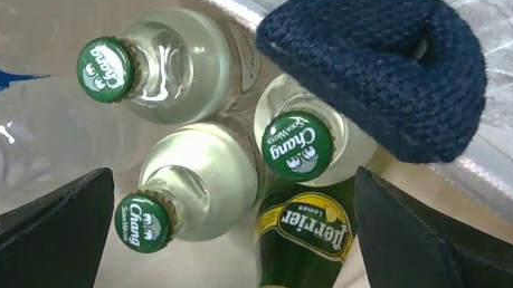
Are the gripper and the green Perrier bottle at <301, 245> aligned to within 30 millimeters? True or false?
false

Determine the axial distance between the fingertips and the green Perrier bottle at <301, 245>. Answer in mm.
6

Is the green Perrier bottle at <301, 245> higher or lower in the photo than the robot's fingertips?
lower

